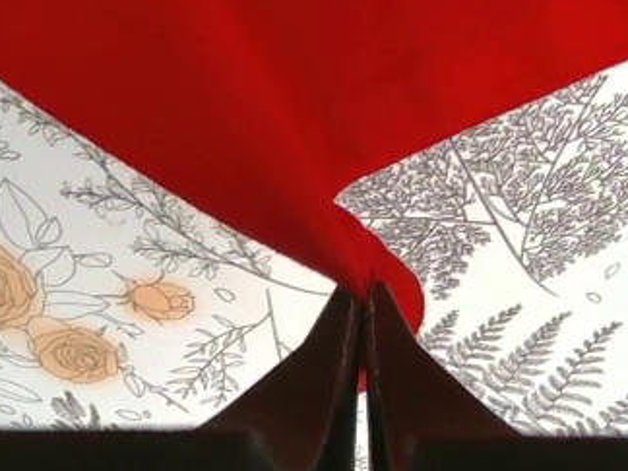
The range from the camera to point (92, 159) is 21.1 centimetres.
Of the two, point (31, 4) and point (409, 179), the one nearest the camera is point (31, 4).
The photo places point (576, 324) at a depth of 25.6 centimetres.
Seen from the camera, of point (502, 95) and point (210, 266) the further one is point (210, 266).
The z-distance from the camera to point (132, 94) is 19.1 centimetres.
